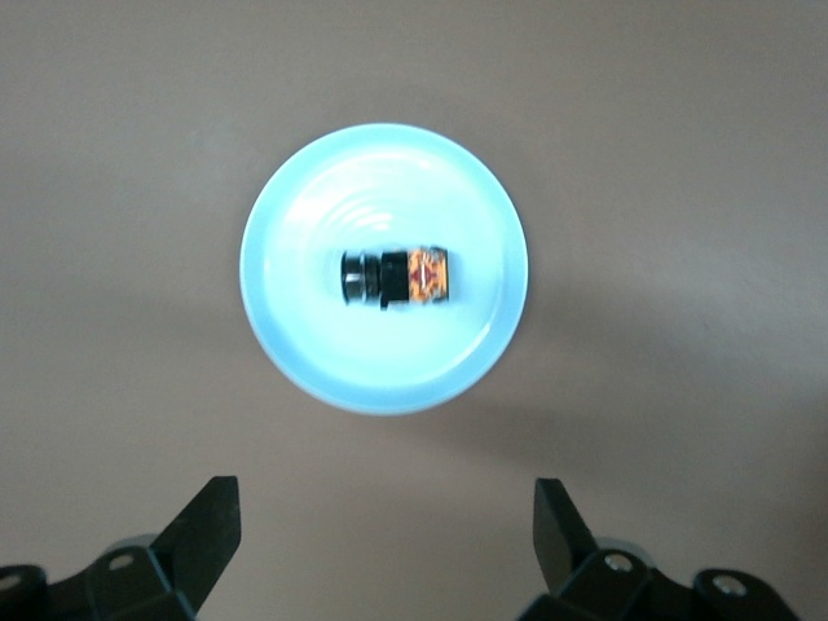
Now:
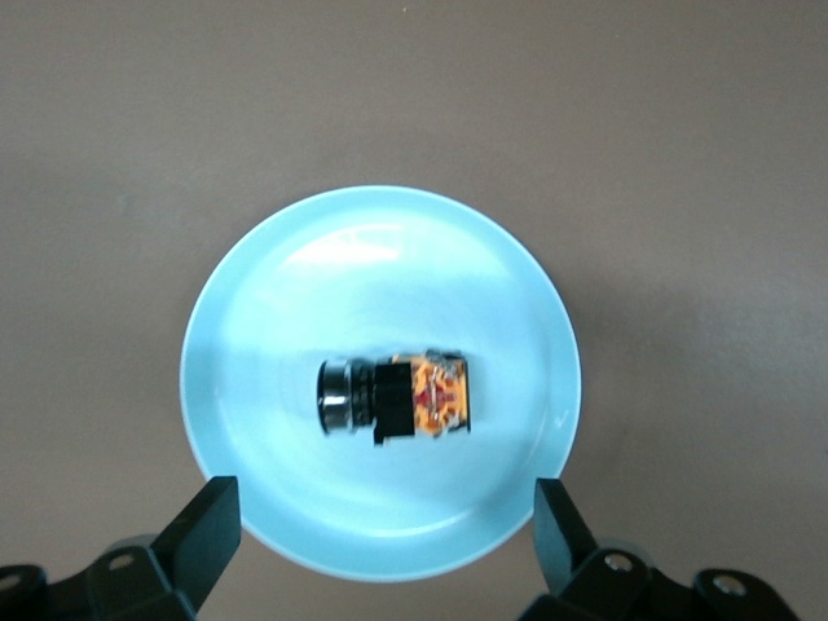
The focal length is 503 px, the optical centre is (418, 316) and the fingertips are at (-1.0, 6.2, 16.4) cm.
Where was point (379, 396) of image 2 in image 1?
[384, 275]
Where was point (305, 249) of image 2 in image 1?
[330, 172]
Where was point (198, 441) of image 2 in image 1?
[254, 313]
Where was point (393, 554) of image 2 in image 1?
[396, 391]
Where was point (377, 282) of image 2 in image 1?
[383, 198]
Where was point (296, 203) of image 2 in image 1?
[324, 137]
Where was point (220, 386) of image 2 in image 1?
[268, 271]
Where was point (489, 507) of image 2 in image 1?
[463, 357]
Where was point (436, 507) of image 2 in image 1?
[425, 357]
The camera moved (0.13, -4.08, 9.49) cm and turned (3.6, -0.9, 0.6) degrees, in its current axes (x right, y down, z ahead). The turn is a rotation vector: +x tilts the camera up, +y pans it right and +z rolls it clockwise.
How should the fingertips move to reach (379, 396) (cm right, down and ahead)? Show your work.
Same point in image 1: (384, 275)
Lens distortion: small
Without the rotation = (384, 275) rotated by (-3.6, 0.9, -0.6) degrees = (392, 307)
Disparity in y = 307 − 396 = -89 px
Pixels from centre = 307 − 316 = -9 px
Depth = (focal length × move down − pixels from centre × move ahead) ÷ disparity = (503 × (-4.08) − (-9) × 9.49) ÷ (-89) = (-2052.24 − (-85.41)) ÷ (-89) = -1966.83 ÷ (-89) = 22.1 cm
Right of the camera = (x − centre x) × depth ÷ focal length = (379 − 418) × 22.1 ÷ 503 = -1.7 cm
Down from the camera = (y − centre y) × depth ÷ focal length = (396 − 316) × 22.1 ÷ 503 = 3.5 cm
Offset = (right, down, depth) − fingertips = (-1.7, 3.5, 22.1) − (-1.0, 6.2, 16.4) = (-0.7, -2.7, 5.7) cm
If I closed now, would that point be between the fingertips? no
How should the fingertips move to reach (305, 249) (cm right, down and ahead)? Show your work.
Same point in image 1: (330, 172)
Lens distortion: small
Without the rotation = (330, 172) rotated by (-3.6, 0.9, -0.6) degrees = (338, 207)
Disparity in y = 207 − 249 = -42 px
Pixels from centre = 207 − 316 = -109 px
Depth = (focal length × move down − pixels from centre × move ahead) ÷ disparity = (503 × (-4.08) − (-109) × 9.49) ÷ (-42) = (-2052.24 − (-1034.41)) ÷ (-42) = -1017.83 ÷ (-42) = 24.2 cm
Right of the camera = (x − centre x) × depth ÷ focal length = (305 − 418) × 24.2 ÷ 503 = -5.4 cm
Down from the camera = (y − centre y) × depth ÷ focal length = (249 − 316) × 24.2 ÷ 503 = -3.2 cm
Offset = (right, down, depth) − fingertips = (-5.4, -3.2, 24.2) − (-1.0, 6.2, 16.4) = (-4.4, -9.4, 7.8) cm
If I closed now, would that point be between the fingertips? no
